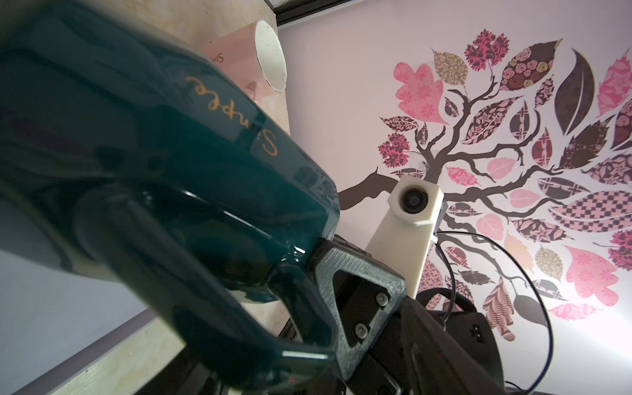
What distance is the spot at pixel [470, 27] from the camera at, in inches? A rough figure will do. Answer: Depth: 21 in.
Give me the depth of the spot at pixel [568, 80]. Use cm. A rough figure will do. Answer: Looks like 48 cm.
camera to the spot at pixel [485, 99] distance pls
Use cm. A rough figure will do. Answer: It's about 54 cm away.
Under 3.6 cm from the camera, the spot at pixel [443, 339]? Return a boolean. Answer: false
